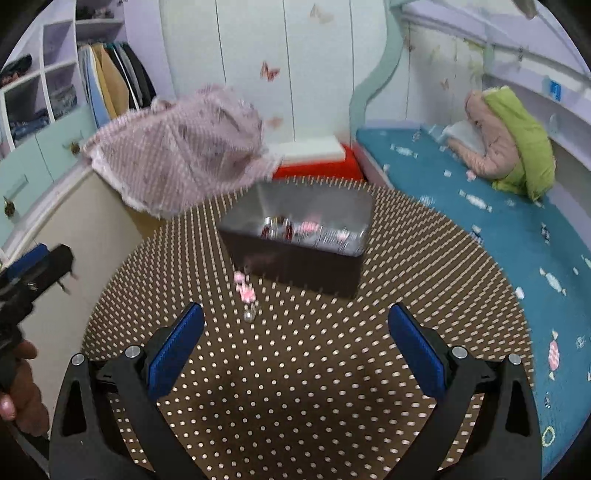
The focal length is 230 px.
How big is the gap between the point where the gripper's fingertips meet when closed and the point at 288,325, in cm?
8.8

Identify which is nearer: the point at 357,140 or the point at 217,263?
the point at 217,263

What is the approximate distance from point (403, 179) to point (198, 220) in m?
0.86

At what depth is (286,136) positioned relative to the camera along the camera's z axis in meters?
1.41

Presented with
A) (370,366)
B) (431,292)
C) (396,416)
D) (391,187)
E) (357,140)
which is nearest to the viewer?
(396,416)

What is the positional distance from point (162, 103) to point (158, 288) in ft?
3.71

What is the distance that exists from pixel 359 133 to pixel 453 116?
2.735 feet

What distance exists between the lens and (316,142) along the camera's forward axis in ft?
4.44

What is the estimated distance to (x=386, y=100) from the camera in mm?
1210

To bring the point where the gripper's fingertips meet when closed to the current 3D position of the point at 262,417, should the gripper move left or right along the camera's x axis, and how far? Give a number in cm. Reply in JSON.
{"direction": "left", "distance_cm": 2.7}

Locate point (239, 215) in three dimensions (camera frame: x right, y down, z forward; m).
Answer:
(-0.063, -0.029, 0.250)

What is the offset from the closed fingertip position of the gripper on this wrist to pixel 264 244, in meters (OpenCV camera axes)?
(-0.029, -0.033, 0.077)

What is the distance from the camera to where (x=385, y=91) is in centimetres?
116.8

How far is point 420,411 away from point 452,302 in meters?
0.12

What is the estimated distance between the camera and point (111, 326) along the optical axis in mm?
204

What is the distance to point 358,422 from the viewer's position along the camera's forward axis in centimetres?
13.1

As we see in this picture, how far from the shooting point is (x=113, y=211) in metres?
0.79

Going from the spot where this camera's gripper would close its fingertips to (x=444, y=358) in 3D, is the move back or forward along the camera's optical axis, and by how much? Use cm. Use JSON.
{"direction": "back", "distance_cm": 7.0}

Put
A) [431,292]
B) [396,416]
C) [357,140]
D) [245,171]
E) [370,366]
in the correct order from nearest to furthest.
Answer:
1. [396,416]
2. [370,366]
3. [431,292]
4. [245,171]
5. [357,140]

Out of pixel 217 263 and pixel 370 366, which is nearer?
pixel 370 366

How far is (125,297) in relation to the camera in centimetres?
24.1

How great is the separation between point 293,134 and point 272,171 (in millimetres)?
399

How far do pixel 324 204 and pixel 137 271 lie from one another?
0.908 ft

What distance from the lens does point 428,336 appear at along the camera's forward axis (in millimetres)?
74

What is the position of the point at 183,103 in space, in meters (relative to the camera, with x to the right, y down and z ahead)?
(-0.448, -0.551, 0.713)

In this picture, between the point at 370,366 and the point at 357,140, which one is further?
the point at 357,140

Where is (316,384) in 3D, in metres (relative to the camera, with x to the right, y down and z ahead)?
(0.017, 0.118, 0.161)
